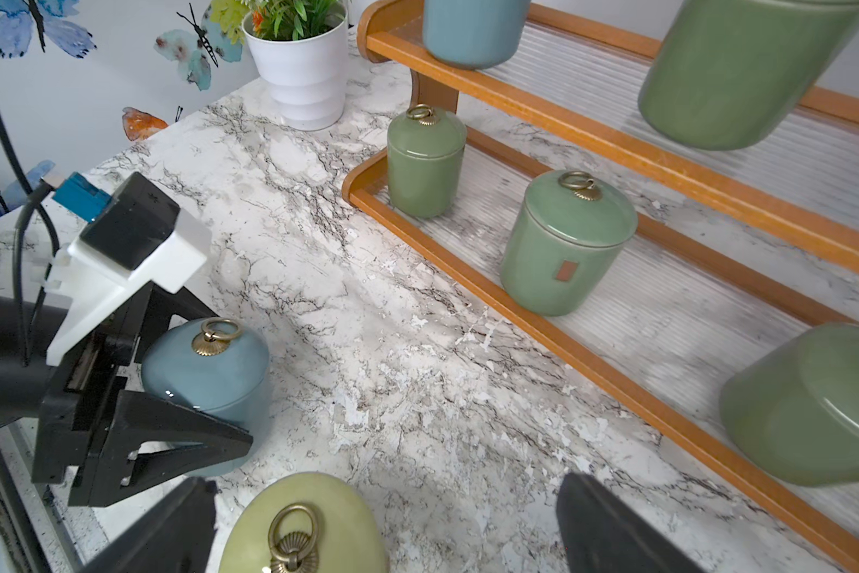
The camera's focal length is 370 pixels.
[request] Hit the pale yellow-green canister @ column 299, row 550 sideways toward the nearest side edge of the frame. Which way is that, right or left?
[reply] left
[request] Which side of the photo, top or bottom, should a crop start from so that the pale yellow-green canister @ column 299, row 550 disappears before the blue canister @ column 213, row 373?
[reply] bottom
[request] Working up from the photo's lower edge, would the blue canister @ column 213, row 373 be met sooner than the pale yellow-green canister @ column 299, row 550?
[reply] no
